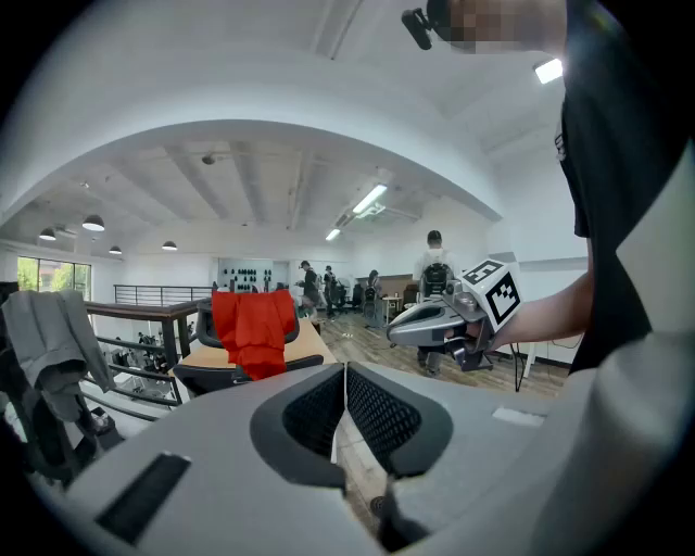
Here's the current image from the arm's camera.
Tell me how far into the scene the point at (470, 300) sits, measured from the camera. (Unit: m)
0.191
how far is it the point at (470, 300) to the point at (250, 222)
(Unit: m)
6.513
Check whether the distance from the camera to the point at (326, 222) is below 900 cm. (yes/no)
Yes.
